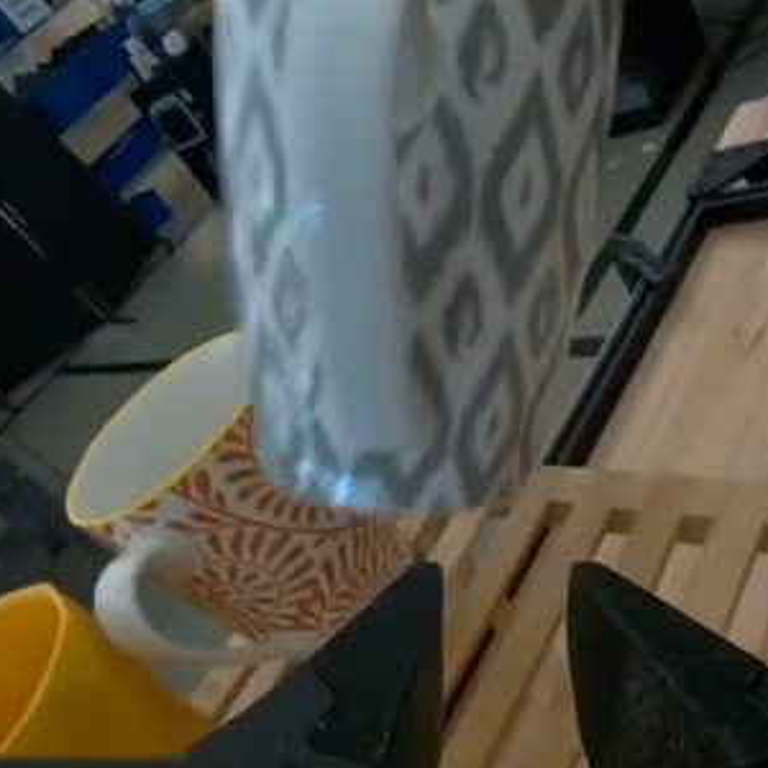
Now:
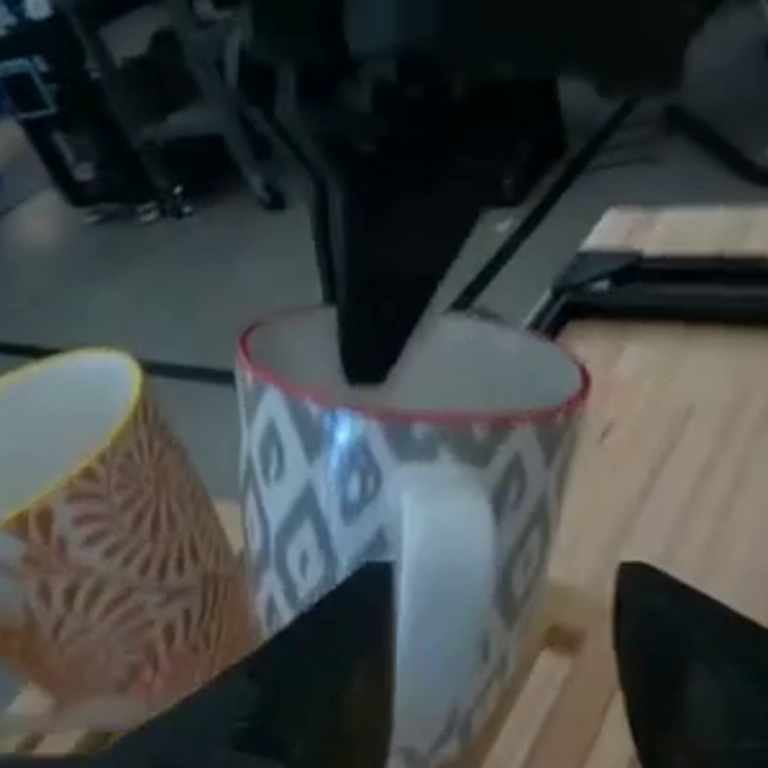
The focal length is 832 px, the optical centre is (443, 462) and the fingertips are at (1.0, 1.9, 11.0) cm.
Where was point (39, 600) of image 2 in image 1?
[212, 550]
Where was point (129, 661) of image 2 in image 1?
[298, 598]
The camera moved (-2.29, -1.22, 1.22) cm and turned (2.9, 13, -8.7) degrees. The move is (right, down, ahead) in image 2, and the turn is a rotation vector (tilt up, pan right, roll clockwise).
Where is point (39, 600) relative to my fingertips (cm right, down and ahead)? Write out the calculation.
Same point in image 1: (212, 550)
Lens distortion: small
Without the rotation = (212, 550) rotated by (-2.9, -13, 8.7) degrees = (-26, 548)
Shift in x = -26 - 39 = -65 px
Pixels from centre = -26 - 443 = -469 px
Depth = (focal length · move right - pixels from centre · move ahead) / shift = (832 · (-2.29) - (-469) · 1.22) / (-65) = (-1905.28 - (-572.18)) / (-65) = -1333.1 / (-65) = 20.5 cm
Right of the camera = (x - centre x) · depth / focal length = (39 - 443) · 20.5 / 832 = -10.0 cm
Down from the camera = (y - centre y) · depth / focal length = (600 - 462) · 20.5 / 832 = 3.4 cm
Offset = (right, down, depth) - fingertips = (-10.0, 3.4, 20.5) - (1.0, 1.9, 11.0) = (-11.0, 1.5, 9.5) cm
Between the fingers? no
